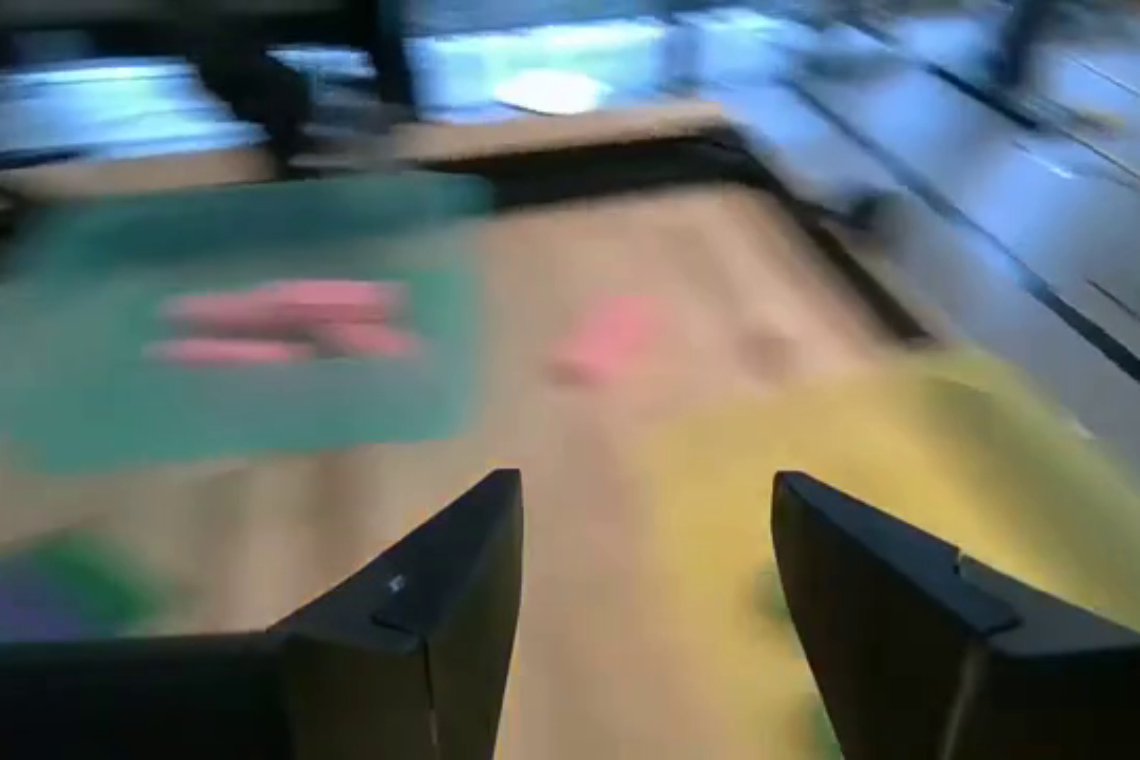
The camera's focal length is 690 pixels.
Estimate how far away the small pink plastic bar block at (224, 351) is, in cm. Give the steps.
Physical size ≈ 9.7 cm
Opposite edges: (148, 351), (311, 351)
Apparent size = 311 - 148 = 163 px
Distance from the camera = focal length × physical size / apparent size = 690 × 9.7 / 163 = 41.1 cm
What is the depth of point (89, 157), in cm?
56.6
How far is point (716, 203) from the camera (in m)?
0.553
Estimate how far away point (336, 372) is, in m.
0.348
